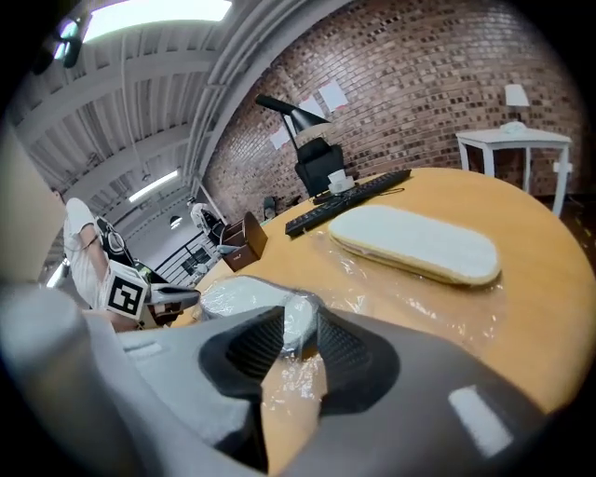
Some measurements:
depth of point [426, 222]	5.8 in
measured depth of point [356, 334]	2.5 in
point [257, 183] depth estimate	99.0 in
point [409, 193] depth (from camera)	11.5 in
